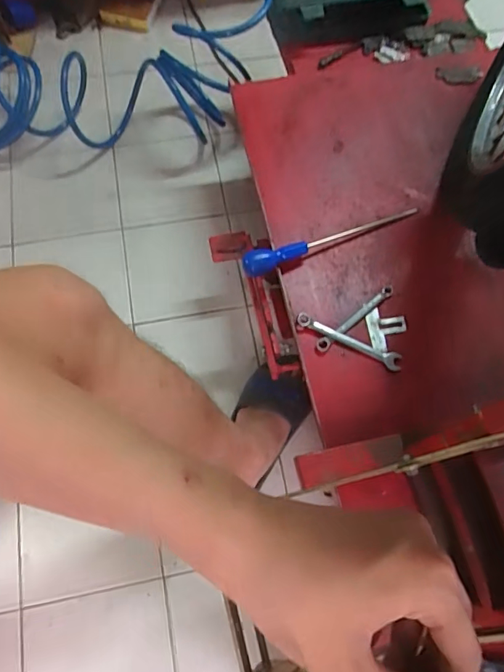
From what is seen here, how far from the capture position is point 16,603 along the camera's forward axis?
2.176 ft

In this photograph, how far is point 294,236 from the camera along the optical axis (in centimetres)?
68.8

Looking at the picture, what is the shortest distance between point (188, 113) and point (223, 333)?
43.4 cm

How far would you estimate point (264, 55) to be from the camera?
0.984 metres

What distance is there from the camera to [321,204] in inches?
27.64

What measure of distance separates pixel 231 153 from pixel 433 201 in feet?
1.397

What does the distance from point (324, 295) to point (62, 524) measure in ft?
1.599

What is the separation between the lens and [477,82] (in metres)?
0.771

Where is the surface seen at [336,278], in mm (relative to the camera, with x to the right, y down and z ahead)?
(117, -80, 660)

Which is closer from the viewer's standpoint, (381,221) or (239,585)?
(239,585)

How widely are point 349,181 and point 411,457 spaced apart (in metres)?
0.450

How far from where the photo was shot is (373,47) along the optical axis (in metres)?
0.793

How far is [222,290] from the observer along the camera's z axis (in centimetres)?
83.7

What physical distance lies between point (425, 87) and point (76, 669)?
99.8 cm

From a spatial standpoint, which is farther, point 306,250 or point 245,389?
point 245,389

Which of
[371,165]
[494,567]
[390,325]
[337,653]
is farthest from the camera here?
[371,165]

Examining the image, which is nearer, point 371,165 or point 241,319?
point 371,165

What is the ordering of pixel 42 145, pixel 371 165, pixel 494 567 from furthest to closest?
1. pixel 42 145
2. pixel 371 165
3. pixel 494 567

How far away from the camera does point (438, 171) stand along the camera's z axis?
2.317 feet

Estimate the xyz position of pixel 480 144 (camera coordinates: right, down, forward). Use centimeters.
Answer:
(30.4, -25.5, 63.7)

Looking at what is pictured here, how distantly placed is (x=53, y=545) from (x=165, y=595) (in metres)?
0.172

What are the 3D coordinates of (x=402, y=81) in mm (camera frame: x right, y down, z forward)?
(241, -408, 769)

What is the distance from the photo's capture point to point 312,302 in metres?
0.647
